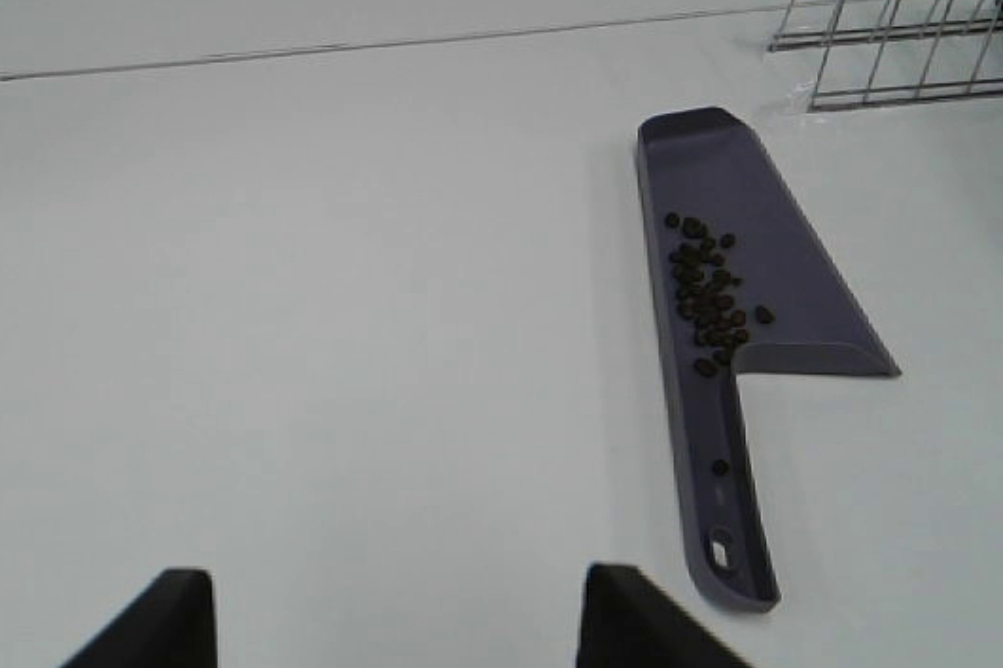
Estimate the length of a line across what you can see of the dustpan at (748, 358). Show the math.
Actual span ≈ 12.0 cm
Opposite edges: (660, 370), (880, 342)
Span in the image = √((880 − 660)² + (370 − 342)²) = 222 px
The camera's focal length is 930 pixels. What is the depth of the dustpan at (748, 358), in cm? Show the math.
Distance from the camera = focal length × actual span / span in the image = 930 × 12.0 / 222 = 50.3 cm
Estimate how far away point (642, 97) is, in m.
0.65
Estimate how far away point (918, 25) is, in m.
0.70
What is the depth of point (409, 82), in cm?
66.7
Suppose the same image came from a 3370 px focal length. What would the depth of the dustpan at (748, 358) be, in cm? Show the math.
Distance from the camera = focal length × actual span / span in the image = 3370 × 12.0 / 222 = 182.2 cm
